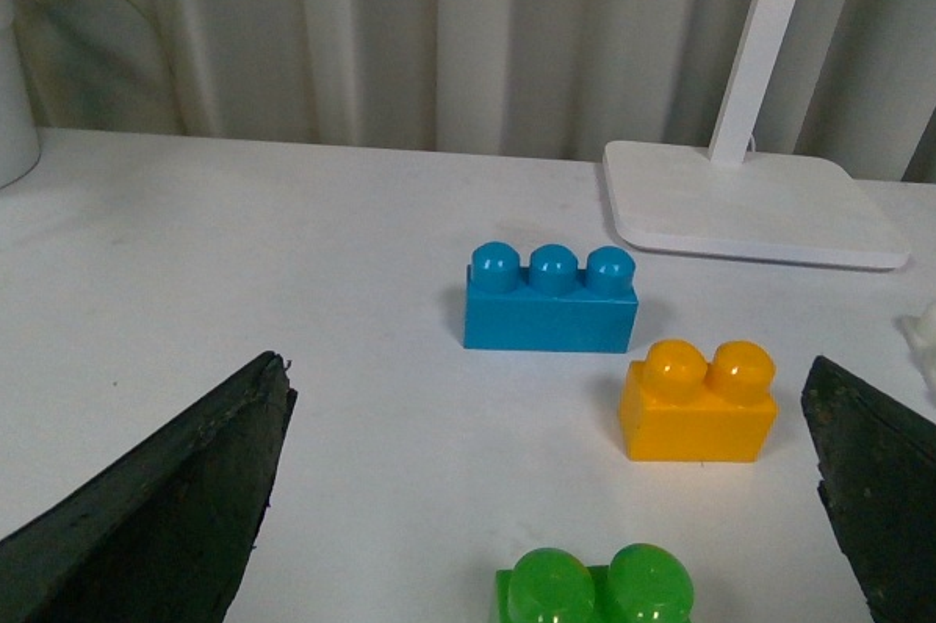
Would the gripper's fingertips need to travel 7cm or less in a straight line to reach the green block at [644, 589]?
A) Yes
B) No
B) No
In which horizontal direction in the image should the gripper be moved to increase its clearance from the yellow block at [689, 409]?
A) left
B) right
A) left
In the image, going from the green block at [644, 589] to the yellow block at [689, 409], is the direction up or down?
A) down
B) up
B) up
